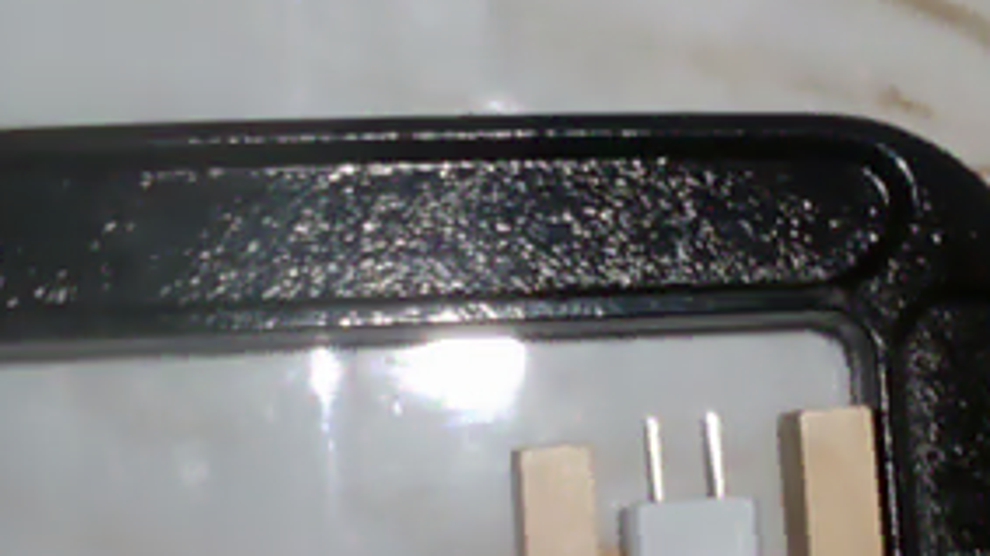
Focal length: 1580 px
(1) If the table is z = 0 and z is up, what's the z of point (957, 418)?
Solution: Its height is 1.6 cm.
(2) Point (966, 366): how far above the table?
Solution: It's 1.6 cm up.
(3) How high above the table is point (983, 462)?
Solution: It's 1.6 cm up.
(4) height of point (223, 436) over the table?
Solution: Its height is 0.0 cm.
